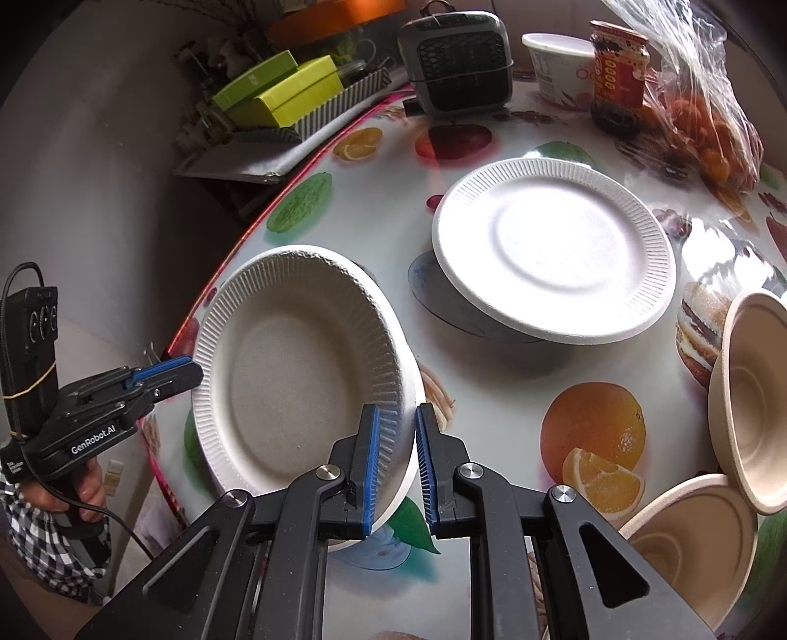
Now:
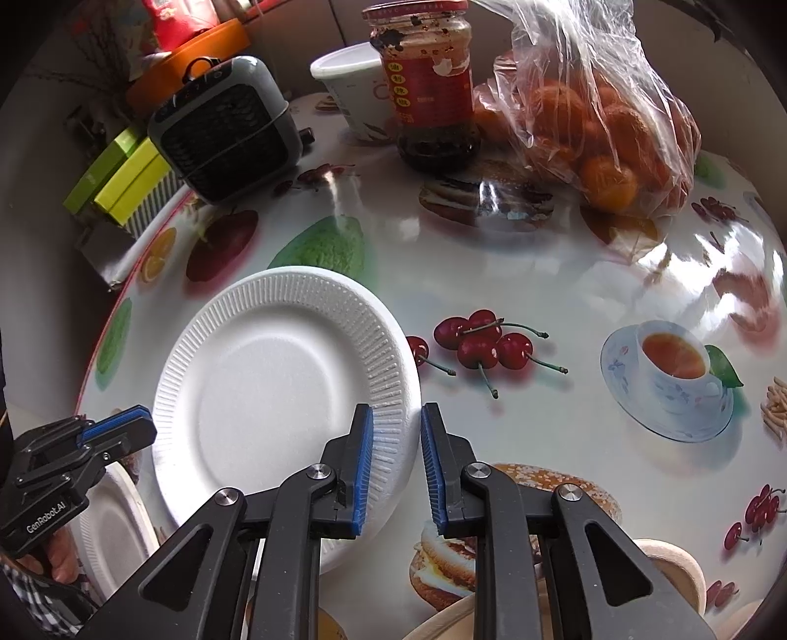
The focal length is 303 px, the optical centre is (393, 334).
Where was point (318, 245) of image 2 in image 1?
[559, 155]
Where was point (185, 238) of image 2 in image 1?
[398, 134]
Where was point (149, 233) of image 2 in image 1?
[321, 136]
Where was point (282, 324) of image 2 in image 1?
[560, 188]
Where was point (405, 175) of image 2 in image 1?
[599, 131]
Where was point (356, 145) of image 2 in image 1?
[549, 105]
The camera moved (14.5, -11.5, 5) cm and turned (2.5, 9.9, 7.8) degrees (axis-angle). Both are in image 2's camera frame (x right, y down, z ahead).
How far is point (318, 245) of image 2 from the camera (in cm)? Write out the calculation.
Same point in image 1: (559, 155)
Lens distortion: too large to triangulate
Depth ≈ 19.6 cm
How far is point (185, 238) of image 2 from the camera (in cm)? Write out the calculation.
Same point in image 1: (398, 134)
Lens distortion: too large to triangulate
Depth ≈ 25.6 cm
